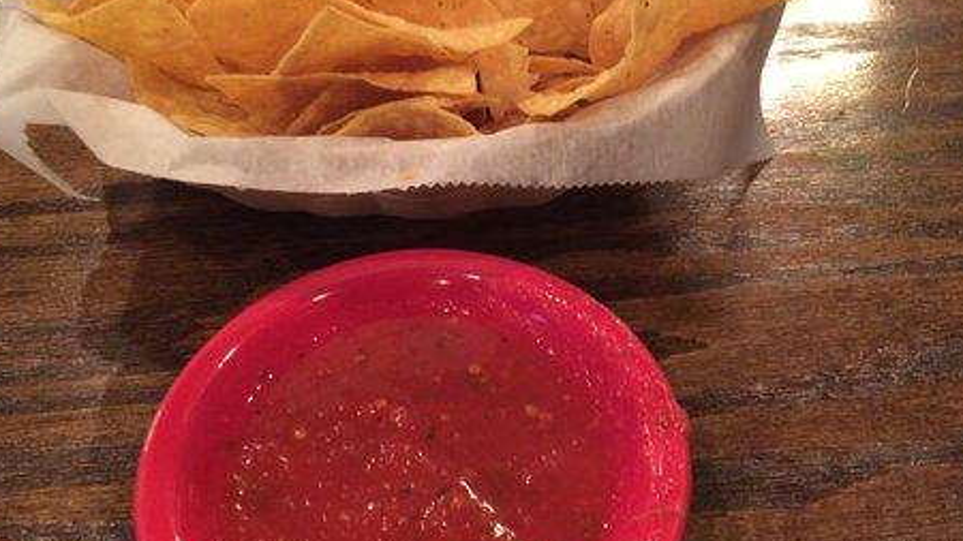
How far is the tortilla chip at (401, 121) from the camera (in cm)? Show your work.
Edge pixels: (325, 134), (475, 128)
True span: about 4.3 cm
Apparent span = sqrt((475 - 325)^2 + (134 - 128)^2) = 150 px
Focal length: about 960 px
Distance = focal length * true span / apparent span = 960 * 4.3 / 150 = 27.5 cm
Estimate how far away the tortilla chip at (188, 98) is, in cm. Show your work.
Edge pixels: (129, 79), (253, 130)
True span: about 4.0 cm
Apparent span = sqrt((253 - 129)^2 + (130 - 79)^2) = 134 px
Distance = focal length * true span / apparent span = 960 * 4.0 / 134 = 28.7 cm
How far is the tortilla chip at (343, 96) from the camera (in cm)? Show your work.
Edge pixels: (224, 103), (480, 96)
True span: about 7.5 cm
Apparent span = sqrt((480 - 224)^2 + (103 - 96)^2) = 256 px
Distance = focal length * true span / apparent span = 960 * 7.5 / 256 = 28.1 cm
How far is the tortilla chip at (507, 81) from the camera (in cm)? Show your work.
Edge pixels: (501, 45), (501, 121)
True span: about 2.3 cm
Apparent span = 121 - 45 = 76 px
Distance = focal length * true span / apparent span = 960 * 2.3 / 76 = 29.1 cm
